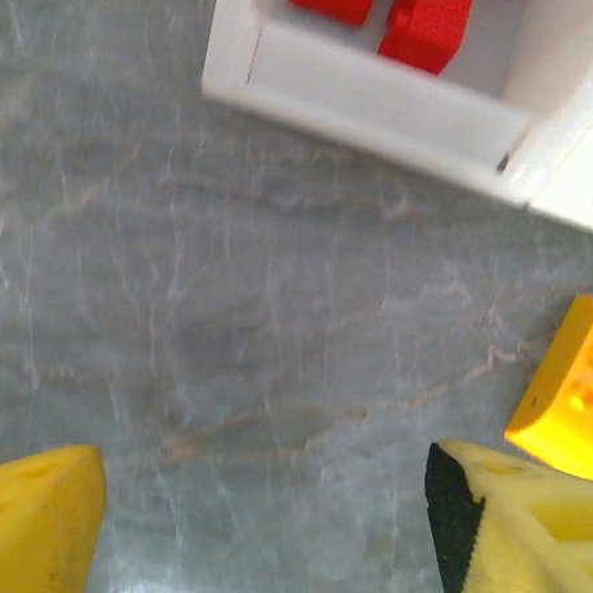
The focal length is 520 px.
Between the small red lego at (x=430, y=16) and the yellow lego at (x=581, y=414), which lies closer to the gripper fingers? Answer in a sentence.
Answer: Closest is the yellow lego.
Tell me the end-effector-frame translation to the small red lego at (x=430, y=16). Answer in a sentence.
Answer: Shift 5.8 cm to the right, 7.6 cm up and 13.1 cm forward.
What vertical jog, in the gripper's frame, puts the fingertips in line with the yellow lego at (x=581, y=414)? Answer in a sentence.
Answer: The up/down move of the end effector in its own frame that lines it up with the yellow lego at (x=581, y=414) is 4.8 cm down.
